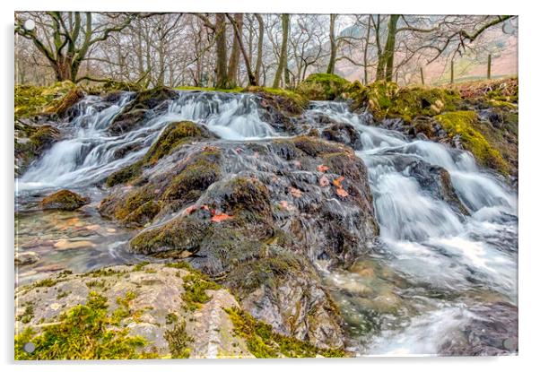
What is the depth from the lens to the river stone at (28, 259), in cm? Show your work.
Edge pixels: (14, 259), (39, 257)
True span parallel to the image plane ≈ 18.5 cm
Span in pixels = sqrt((39 - 14)^2 + (259 - 257)^2) = 25 px
Focal length ≈ 320 px
Depth = focal length * true span / span in pixels = 320 * 18.5 / 25 = 236.8 cm
